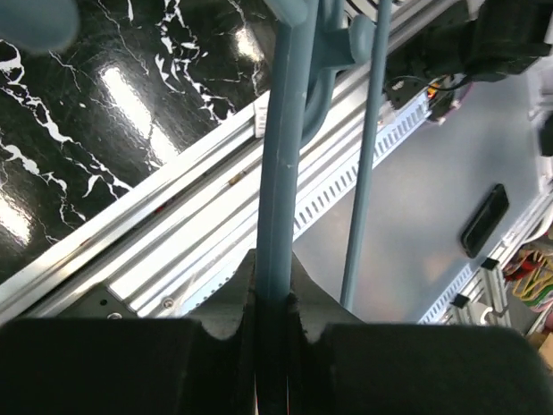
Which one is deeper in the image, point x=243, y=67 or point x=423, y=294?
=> point x=423, y=294
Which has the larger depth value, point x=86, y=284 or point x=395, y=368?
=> point x=86, y=284
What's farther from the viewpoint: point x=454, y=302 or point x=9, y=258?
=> point x=454, y=302
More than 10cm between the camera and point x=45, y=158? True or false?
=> true
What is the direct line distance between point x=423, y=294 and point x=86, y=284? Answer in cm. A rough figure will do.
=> 55cm
